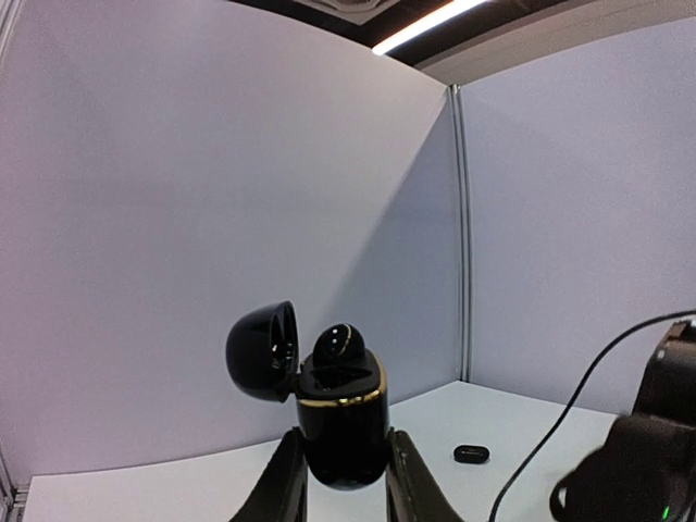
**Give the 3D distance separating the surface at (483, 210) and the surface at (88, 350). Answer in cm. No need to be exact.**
104 centimeters.

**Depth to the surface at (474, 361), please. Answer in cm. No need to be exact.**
107 centimeters.

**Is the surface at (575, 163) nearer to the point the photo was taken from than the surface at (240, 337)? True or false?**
False.

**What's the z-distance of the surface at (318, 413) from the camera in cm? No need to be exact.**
8 centimeters.

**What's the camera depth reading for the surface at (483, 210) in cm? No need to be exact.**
105 centimeters.

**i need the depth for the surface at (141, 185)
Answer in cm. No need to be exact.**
57 centimeters.

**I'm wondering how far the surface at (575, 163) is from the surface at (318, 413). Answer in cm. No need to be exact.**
98 centimeters.

